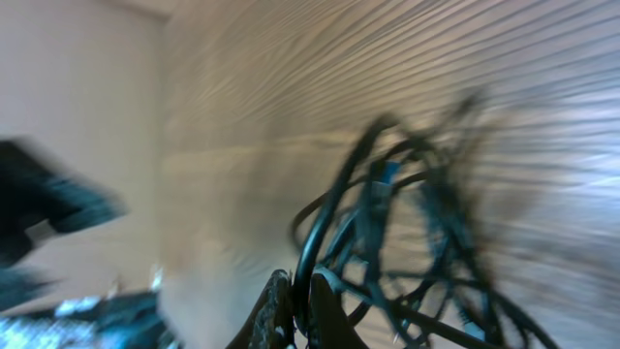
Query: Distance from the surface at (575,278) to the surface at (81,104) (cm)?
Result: 98.6
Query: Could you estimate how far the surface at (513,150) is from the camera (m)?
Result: 0.190
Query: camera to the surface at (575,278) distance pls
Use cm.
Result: 16.6
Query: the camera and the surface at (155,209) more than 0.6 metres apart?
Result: yes
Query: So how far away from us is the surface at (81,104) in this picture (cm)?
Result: 79.8
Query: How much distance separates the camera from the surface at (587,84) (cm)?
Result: 16.3
